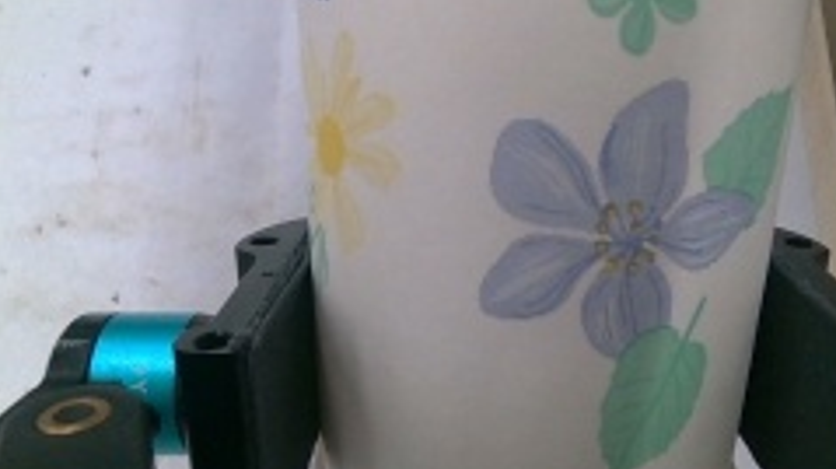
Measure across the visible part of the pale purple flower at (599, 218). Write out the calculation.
Actual size ≈ 2.2 cm
Opposite edges: (480, 289), (688, 166)
Size in pixels = sqrt((688 - 480)^2 + (289 - 166)^2) = 242 px
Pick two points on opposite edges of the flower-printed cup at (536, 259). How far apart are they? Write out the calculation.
Actual size ≈ 4.8 cm
Opposite edges: (313, 259), (764, 259)
Size in pixels = 764 - 313 = 451 px
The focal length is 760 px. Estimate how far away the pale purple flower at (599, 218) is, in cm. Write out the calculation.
Distance = focal length * actual size / size in pixels = 760 * 2.2 / 242 = 6.9 cm
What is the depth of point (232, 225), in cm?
20.2
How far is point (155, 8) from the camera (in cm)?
22.1
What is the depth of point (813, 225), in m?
0.192
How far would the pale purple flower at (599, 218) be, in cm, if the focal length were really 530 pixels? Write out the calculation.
Distance = focal length * actual size / size in pixels = 530 * 2.2 / 242 = 4.8 cm
